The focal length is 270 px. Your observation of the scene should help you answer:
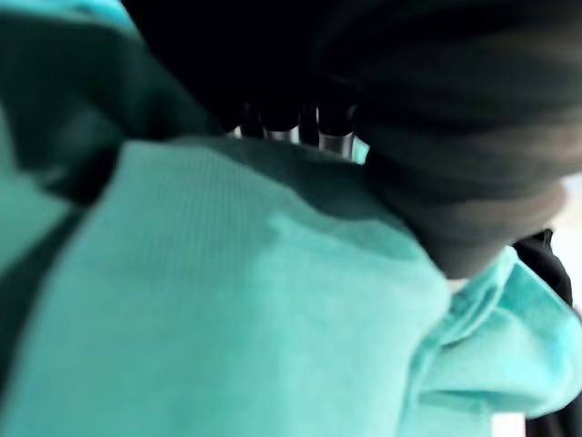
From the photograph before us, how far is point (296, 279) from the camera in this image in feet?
0.209

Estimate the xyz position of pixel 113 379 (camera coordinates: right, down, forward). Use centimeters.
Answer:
(-3.1, 2.6, 4.6)

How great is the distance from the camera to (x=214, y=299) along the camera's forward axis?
0.056 meters

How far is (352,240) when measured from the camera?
7.5cm

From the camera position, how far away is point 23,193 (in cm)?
6.4

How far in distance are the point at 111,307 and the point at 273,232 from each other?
0.116 feet

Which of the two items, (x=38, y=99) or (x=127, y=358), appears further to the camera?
(x=38, y=99)

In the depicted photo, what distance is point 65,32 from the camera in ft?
0.245

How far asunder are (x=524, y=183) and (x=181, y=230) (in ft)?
0.256

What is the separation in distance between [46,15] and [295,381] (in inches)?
4.36

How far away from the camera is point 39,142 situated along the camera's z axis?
7.2cm

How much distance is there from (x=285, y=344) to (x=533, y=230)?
7.3cm

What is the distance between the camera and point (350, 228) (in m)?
0.076

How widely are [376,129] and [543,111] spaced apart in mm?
31

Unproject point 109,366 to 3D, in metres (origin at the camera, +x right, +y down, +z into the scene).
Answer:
(-0.032, 0.024, 0.047)

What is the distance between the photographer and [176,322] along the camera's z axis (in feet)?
0.175

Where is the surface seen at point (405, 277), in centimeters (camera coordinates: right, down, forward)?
(2.9, 1.4, 7.5)

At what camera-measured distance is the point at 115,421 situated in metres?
0.044

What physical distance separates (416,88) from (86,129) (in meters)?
0.085

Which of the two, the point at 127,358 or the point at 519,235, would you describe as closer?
the point at 127,358
